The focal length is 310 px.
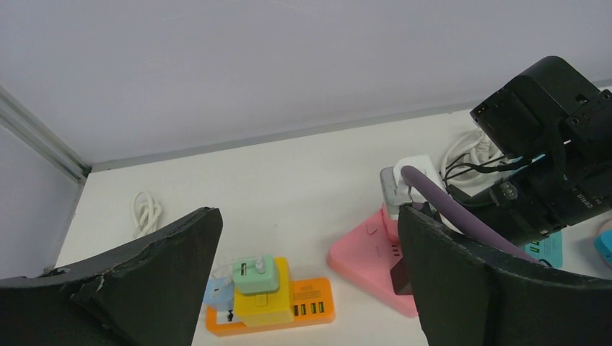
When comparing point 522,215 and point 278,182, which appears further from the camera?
point 278,182

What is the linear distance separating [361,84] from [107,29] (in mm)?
380

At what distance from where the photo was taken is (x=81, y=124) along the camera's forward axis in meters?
0.52

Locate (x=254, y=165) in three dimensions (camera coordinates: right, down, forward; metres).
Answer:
(-0.101, -0.019, 0.562)

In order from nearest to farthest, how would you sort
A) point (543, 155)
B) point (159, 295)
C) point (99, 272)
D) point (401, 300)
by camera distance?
1. point (99, 272)
2. point (159, 295)
3. point (543, 155)
4. point (401, 300)

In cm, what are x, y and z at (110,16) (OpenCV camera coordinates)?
(-25.7, -20.4, 39.6)

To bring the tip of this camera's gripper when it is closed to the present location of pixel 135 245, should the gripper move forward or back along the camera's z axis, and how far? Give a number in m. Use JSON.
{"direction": "back", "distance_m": 0.054}

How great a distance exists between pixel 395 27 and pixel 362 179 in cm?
23.7

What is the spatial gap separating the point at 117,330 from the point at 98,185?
610 millimetres

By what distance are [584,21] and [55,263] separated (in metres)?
0.95

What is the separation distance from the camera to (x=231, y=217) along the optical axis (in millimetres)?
501

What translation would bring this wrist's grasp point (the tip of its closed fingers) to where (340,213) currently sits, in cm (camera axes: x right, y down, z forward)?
(4.7, 4.0, 33.6)

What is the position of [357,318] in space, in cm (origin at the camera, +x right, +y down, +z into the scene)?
(5.9, 18.0, 39.3)

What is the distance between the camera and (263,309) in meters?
0.32

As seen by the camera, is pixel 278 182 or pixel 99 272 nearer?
pixel 99 272

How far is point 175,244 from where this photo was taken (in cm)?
10.3

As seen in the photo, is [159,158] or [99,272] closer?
[99,272]

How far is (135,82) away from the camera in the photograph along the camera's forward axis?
476 millimetres

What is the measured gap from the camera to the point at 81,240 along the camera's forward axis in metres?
0.51

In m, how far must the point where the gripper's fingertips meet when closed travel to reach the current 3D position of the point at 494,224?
0.19

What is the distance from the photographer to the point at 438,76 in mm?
546

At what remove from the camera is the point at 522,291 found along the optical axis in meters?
0.06

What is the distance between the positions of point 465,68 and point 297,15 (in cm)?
31.1

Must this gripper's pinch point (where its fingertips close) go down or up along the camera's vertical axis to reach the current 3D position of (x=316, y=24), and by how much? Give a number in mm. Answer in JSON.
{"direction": "up", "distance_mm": 234}

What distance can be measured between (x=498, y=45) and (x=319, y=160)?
353 mm

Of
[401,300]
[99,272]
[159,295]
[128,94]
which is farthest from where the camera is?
[128,94]

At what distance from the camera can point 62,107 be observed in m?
0.49
